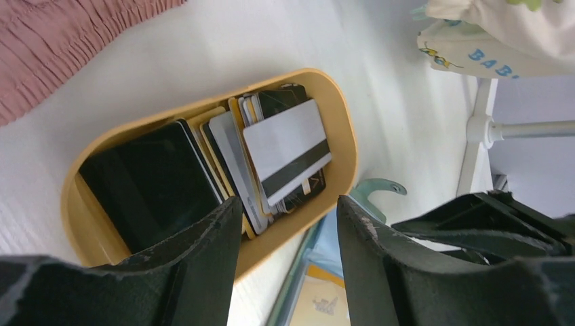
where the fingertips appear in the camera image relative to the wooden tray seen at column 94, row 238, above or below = above
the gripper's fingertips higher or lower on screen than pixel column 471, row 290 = higher
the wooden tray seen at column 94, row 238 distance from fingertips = 93mm
